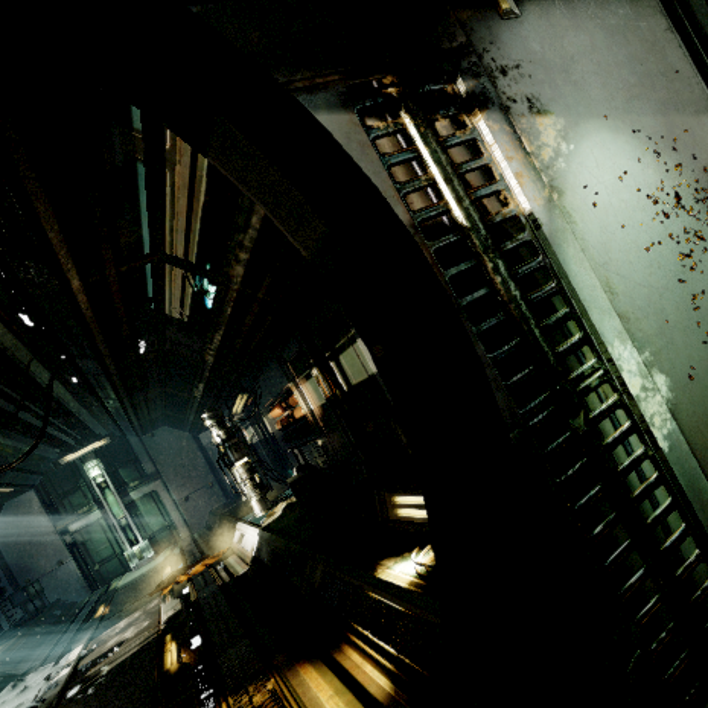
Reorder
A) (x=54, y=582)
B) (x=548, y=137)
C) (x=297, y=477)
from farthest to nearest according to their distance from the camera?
(x=54, y=582) → (x=297, y=477) → (x=548, y=137)

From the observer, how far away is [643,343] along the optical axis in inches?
87.4

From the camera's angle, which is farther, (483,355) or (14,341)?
(14,341)

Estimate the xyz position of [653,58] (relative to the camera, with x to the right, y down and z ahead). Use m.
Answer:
(1.66, -1.62, 2.82)

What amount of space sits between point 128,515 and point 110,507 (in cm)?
69

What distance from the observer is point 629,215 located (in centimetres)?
241

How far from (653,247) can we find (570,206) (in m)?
0.52

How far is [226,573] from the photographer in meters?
8.54

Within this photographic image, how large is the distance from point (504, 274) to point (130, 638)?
8.54 metres

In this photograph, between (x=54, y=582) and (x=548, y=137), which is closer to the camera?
(x=548, y=137)

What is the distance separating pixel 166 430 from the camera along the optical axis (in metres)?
18.2

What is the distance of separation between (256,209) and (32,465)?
1498 cm

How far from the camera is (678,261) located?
2458 millimetres

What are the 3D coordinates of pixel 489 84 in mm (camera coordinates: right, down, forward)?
(597, -1175, 2241)

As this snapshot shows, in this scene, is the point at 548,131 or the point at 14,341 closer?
the point at 548,131

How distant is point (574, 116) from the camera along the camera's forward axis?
2.45 metres

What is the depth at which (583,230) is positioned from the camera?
2.27 metres

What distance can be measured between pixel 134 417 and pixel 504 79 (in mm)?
13474

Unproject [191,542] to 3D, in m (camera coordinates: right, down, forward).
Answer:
(-5.24, 6.11, 15.25)

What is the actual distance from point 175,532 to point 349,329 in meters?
14.4

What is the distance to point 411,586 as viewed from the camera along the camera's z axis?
10.3ft

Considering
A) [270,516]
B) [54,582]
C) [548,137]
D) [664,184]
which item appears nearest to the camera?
[548,137]

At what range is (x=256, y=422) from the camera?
46.5ft
